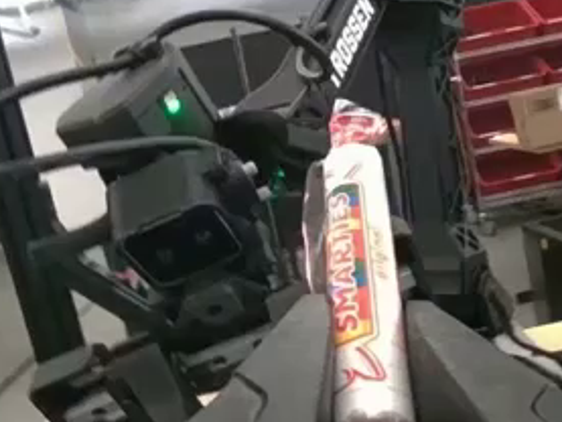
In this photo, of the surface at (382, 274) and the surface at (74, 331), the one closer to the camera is the surface at (382, 274).
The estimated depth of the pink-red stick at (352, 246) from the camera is 10.9 centimetres.
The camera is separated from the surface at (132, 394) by 27.7 centimetres.
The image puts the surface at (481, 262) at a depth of 57.2 centimetres.
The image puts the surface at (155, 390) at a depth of 27.1 centimetres.
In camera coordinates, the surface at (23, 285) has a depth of 57.2 centimetres.
